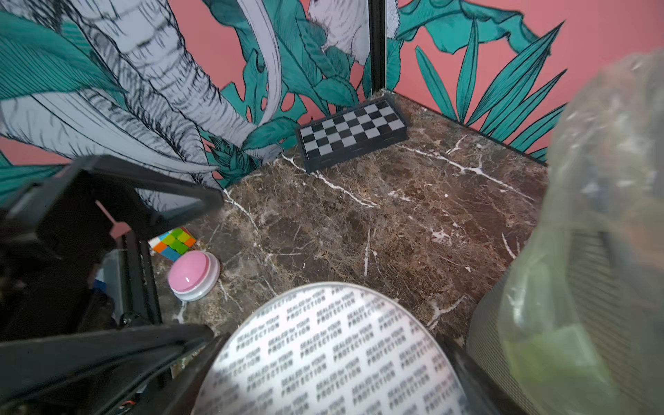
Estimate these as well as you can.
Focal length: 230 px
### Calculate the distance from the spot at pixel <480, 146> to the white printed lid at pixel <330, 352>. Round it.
Roughly 55 cm in a straight line.

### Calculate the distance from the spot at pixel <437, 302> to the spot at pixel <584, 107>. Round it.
Roughly 29 cm in a straight line.

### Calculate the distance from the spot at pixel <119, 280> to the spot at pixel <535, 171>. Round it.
Roughly 82 cm in a straight line.

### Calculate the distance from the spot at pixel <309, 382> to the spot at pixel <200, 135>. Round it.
Roughly 56 cm in a straight line.

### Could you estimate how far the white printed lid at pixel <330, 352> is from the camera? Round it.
About 8 cm from the camera.

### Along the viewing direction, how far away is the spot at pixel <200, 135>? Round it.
Maybe 51 cm.

